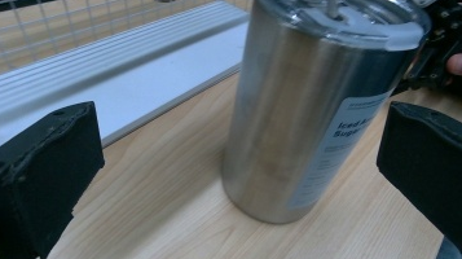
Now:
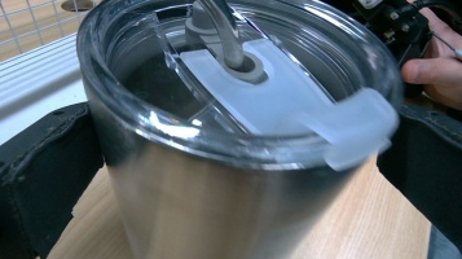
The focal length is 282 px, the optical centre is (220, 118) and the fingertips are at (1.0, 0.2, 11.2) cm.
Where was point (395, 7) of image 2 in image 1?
[446, 7]
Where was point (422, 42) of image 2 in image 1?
out of view
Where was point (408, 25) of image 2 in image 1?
[457, 23]
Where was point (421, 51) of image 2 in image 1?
out of view
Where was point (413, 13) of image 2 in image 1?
out of view
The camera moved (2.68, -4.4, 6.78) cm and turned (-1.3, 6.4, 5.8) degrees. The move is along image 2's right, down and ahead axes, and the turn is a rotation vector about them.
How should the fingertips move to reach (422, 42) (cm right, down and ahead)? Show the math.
Match in image 1: out of view, so can't triangulate
Depth by eye ≈ 27.1 cm
Right of the camera ≈ 19.7 cm
Down from the camera ≈ -7.4 cm
Offset = (right, down, depth) - fingertips = (19.7, -7.4, 27.1) - (1.0, 0.2, 11.2) = (18.7, -7.6, 15.9) cm
If I closed now, would that point be between the fingertips? no
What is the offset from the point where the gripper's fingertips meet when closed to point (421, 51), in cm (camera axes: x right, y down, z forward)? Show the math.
Match in image 1: out of view, so can't triangulate
Depth by eye ≈ 27.5 cm
Right of the camera ≈ 19.8 cm
Down from the camera ≈ -6.6 cm
Offset = (right, down, depth) - fingertips = (19.8, -6.6, 27.5) - (1.0, 0.2, 11.2) = (18.8, -6.8, 16.3) cm
If I closed now, would that point be between the fingertips? no
